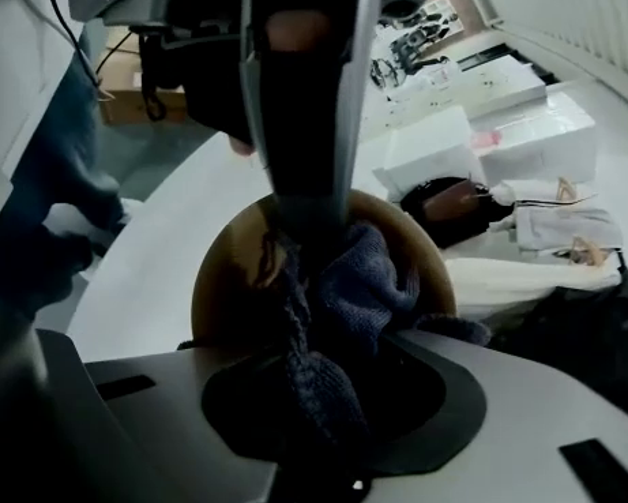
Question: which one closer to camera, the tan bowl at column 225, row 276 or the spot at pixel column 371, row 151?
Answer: the tan bowl at column 225, row 276

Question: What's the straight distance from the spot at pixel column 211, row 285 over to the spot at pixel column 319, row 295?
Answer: 64 mm

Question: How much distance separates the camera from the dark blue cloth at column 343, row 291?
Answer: 94 mm

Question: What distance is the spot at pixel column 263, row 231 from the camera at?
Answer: 111 mm

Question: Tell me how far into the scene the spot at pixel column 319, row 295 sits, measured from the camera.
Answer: 94 mm

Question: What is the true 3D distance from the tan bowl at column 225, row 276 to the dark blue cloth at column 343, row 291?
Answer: 66 mm

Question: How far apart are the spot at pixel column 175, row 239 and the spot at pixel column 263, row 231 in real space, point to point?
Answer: 215 mm

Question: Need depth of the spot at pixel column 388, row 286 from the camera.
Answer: 95 mm

